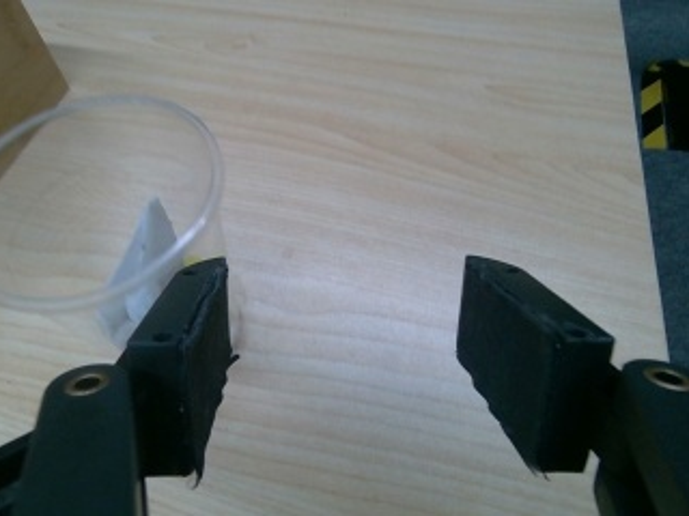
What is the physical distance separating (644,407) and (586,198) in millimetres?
206

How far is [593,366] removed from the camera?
7.1 centimetres

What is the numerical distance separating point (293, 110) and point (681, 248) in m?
1.051

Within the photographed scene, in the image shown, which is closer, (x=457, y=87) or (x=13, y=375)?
(x=13, y=375)

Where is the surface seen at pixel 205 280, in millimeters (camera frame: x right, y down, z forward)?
(-27, 4, 89)

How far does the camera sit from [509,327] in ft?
0.271

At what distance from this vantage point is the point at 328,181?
0.803 ft

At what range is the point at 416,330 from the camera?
20.3cm

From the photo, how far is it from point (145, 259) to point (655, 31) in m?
1.681

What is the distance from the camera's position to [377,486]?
0.558ft

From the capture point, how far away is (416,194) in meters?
0.242

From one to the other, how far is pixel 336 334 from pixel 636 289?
13.5 centimetres

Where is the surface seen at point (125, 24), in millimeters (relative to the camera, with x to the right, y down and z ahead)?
(-153, -164, 313)

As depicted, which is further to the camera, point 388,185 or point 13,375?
point 388,185

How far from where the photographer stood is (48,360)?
0.187m

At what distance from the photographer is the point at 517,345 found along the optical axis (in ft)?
0.263

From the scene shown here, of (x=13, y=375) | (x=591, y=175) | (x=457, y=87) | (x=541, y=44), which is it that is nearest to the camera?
(x=13, y=375)

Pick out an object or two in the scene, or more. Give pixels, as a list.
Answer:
- tea bag (145, 252)
- cup (80, 216)
